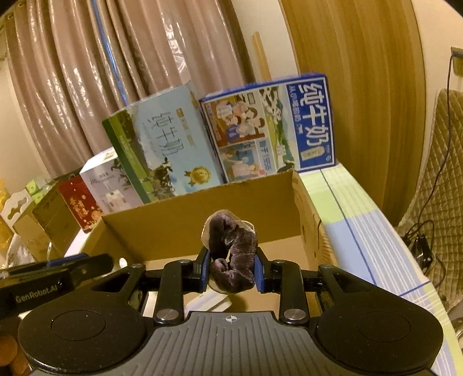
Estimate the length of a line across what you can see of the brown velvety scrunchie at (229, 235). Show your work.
Real size ≈ 4.8 cm
Edges: (230, 292), (232, 214)
Apparent size = √((232 − 230)² + (292 − 214)²) = 78 px
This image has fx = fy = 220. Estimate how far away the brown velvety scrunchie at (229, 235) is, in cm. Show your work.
Depth = focal length × real size ÷ apparent size = 220 × 4.8 ÷ 78 = 13.5 cm
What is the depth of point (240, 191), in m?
0.301
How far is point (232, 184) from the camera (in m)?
0.295
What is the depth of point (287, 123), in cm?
43.6
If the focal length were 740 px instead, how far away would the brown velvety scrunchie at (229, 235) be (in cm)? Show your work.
Depth = focal length × real size ÷ apparent size = 740 × 4.8 ÷ 78 = 45.5 cm
